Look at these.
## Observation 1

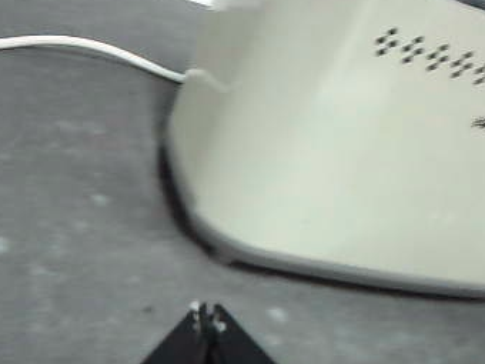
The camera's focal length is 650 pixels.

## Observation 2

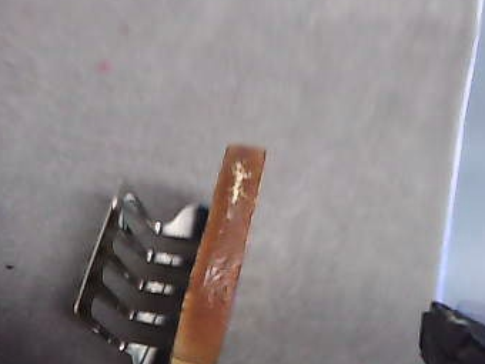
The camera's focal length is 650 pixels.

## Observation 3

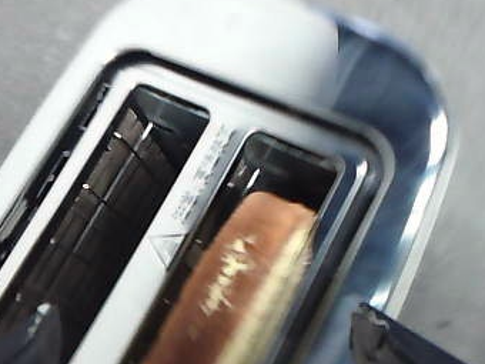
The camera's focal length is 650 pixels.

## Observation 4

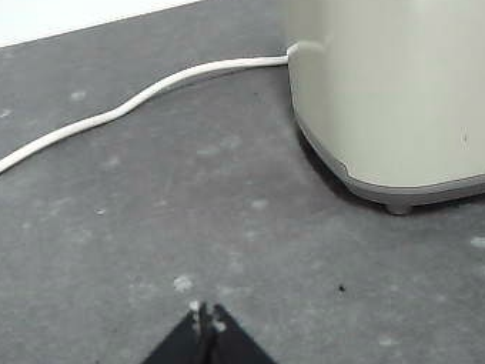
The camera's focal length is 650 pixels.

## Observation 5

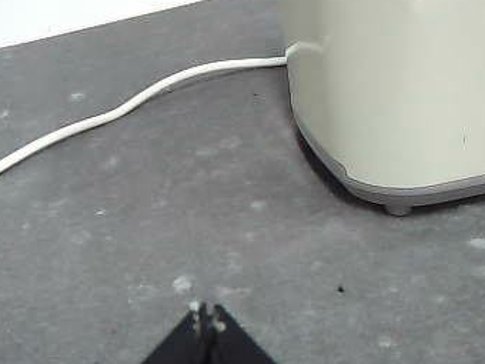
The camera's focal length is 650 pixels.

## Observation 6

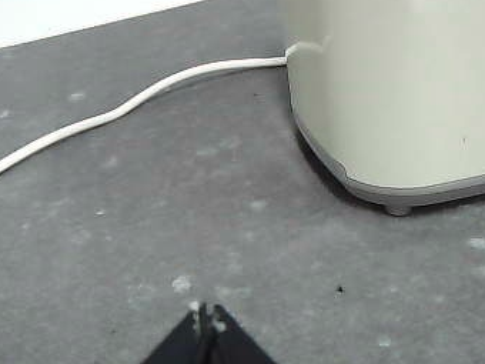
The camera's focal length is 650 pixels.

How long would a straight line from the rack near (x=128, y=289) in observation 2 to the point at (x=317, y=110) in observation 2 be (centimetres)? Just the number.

17.4

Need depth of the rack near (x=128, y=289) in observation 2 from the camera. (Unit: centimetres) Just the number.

39.1

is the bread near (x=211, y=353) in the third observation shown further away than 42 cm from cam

No.

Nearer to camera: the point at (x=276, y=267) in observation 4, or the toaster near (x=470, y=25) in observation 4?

toaster near (x=470, y=25) in observation 4

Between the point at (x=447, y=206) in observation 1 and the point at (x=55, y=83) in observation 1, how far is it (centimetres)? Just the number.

28.7

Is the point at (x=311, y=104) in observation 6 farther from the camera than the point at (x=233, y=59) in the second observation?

No.

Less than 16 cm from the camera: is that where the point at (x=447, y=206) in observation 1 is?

No.

